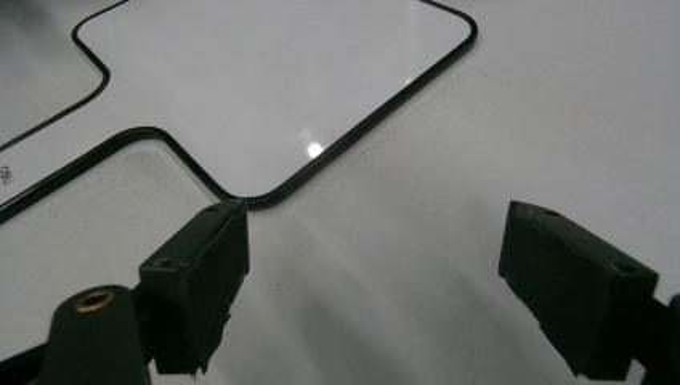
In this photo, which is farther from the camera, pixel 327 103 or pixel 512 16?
pixel 512 16

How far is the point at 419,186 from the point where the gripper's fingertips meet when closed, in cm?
3.4

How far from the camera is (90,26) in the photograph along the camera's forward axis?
8.82 inches

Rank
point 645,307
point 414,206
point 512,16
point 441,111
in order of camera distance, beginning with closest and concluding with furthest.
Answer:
point 645,307 → point 414,206 → point 441,111 → point 512,16

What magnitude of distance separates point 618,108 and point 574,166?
4.1cm

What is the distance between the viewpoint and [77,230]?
0.142 m

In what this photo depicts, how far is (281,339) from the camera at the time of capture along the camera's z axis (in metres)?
0.111

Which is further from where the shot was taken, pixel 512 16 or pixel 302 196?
pixel 512 16

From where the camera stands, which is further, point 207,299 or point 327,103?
point 327,103

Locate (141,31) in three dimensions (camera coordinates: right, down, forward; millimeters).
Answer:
(-122, -100, 214)

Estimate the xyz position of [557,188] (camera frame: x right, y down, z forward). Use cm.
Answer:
(8.2, -0.1, 13.0)

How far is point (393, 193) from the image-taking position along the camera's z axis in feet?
0.447

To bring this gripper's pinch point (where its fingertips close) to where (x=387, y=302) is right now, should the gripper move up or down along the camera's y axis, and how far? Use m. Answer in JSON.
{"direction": "down", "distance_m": 0.029}

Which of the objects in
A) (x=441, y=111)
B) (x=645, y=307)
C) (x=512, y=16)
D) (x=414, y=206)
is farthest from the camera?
(x=512, y=16)

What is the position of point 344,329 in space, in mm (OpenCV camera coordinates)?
(1, 44, 110)

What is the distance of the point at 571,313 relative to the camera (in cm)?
7.0

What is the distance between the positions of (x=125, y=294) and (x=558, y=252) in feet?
0.281

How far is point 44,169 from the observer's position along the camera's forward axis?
15.8cm

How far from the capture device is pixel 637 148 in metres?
0.136

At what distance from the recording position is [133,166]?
0.517 feet

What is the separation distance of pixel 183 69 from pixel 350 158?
11.1 centimetres

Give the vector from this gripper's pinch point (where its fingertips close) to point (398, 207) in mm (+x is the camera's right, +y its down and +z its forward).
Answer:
(14, -1, 20)

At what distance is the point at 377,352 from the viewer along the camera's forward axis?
0.347ft

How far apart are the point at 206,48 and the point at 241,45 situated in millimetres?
21

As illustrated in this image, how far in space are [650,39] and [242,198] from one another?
8.19 inches

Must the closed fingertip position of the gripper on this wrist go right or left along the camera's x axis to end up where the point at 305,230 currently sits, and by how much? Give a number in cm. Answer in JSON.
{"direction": "left", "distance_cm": 2.1}

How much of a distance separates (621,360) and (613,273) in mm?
18
